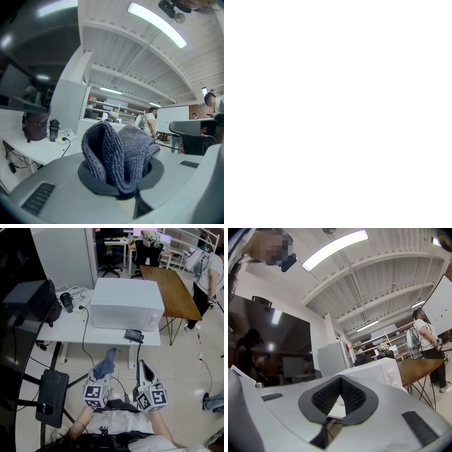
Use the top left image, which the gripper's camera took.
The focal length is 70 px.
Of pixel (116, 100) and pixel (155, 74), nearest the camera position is pixel (155, 74).
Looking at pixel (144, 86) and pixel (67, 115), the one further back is pixel (144, 86).
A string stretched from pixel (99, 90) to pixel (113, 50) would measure 2.68 m.
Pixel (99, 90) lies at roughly 4.00 m from the camera.
